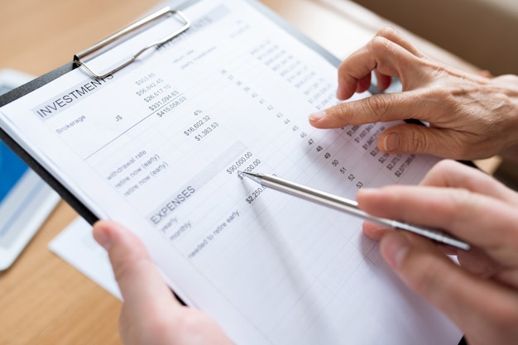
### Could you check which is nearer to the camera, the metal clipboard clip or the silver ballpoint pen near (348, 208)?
The silver ballpoint pen.

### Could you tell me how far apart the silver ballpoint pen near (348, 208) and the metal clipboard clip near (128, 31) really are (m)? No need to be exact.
0.18 m.

